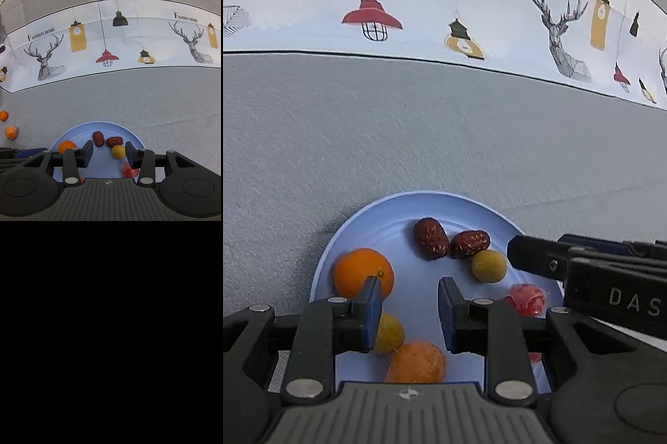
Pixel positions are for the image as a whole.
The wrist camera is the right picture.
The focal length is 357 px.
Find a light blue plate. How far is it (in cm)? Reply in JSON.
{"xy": [470, 208], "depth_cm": 28.4}
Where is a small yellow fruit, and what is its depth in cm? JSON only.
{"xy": [489, 265], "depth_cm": 26.3}
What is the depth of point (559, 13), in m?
0.568
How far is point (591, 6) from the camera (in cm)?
59.5
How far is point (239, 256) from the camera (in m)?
0.215
